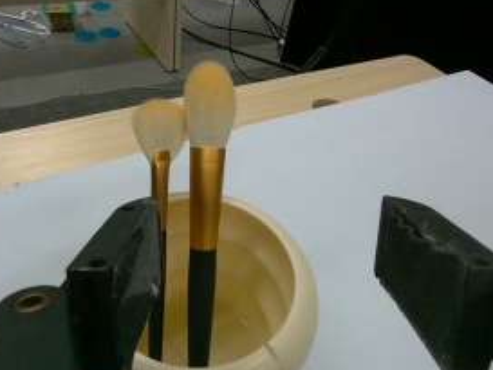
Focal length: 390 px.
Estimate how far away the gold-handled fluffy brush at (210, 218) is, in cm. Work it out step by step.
Real size: about 12.6 cm
Edge pixels: (210, 62), (210, 343)
Size in the image = 343 - 62 = 281 px
Distance from the camera = focal length * real size / size in the image = 390 * 12.6 / 281 = 17.5 cm
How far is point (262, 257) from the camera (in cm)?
19.4
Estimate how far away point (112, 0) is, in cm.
211.7
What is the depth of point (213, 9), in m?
2.164
